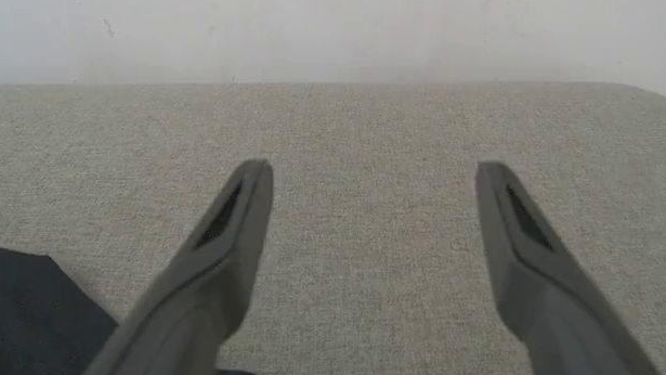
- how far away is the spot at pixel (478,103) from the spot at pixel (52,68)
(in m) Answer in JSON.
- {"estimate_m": 0.457}
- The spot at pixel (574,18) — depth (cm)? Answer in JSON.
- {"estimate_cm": 50.9}
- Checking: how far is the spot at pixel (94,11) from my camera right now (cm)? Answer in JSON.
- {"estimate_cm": 53.8}
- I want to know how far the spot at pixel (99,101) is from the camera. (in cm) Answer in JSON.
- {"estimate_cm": 43.6}
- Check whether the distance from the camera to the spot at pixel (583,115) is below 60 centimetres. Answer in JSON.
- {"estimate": true}
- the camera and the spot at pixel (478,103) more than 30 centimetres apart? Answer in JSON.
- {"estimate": true}
